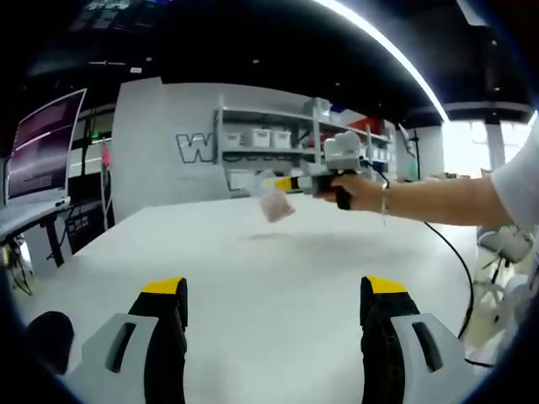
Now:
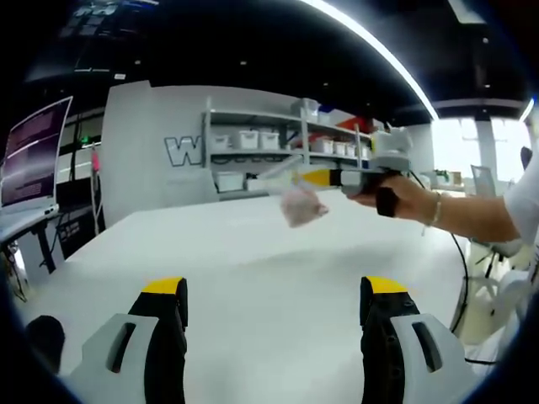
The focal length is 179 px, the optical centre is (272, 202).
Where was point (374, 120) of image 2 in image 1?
[385, 121]
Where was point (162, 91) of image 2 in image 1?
[173, 88]
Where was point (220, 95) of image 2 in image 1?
[232, 93]
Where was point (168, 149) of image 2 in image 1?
[180, 146]
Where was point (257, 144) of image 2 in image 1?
[269, 142]
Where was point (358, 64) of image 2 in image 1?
[370, 64]
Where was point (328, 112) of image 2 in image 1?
[340, 112]
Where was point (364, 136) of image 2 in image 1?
[375, 137]
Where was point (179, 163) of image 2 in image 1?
[191, 160]
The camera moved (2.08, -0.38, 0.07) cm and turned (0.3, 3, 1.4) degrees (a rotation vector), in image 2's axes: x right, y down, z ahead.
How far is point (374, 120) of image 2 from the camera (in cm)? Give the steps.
In image 1: (385, 121)
Lens distortion: too large to triangulate
Depth by eye ≈ 433.0 cm
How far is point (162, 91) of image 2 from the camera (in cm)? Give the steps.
In image 1: (173, 88)
Lens distortion: too large to triangulate
Depth by eye ≈ 214.4 cm
